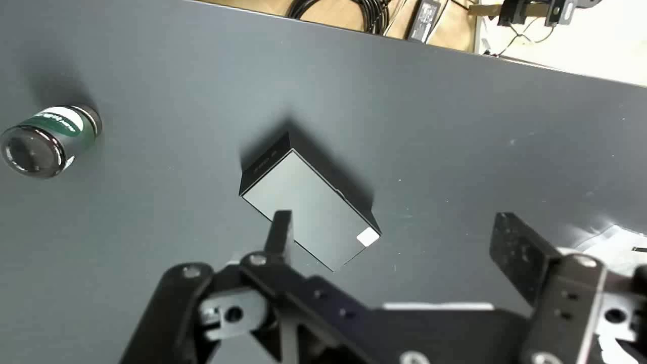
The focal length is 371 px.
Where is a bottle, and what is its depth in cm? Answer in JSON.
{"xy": [57, 136], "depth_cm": 40.8}
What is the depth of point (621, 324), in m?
0.114
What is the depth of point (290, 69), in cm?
51.4
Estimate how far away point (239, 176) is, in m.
0.576
